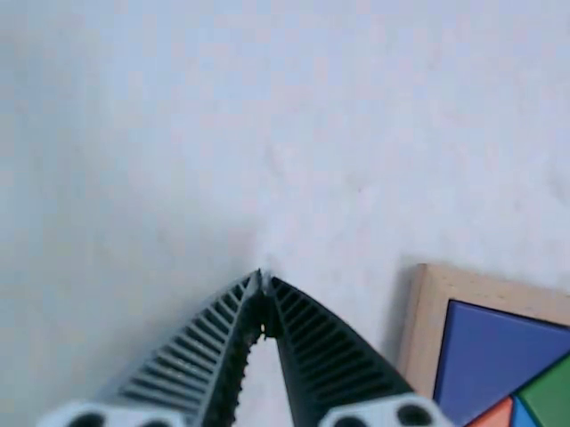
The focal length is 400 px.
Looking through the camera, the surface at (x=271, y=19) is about 141 millimetres away.
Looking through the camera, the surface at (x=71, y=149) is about 131 millimetres away.
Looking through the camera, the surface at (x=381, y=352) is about 128 millimetres away.
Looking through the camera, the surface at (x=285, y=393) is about 125 millimetres away.
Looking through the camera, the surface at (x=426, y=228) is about 134 millimetres away.
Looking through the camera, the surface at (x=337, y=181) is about 135 millimetres away.
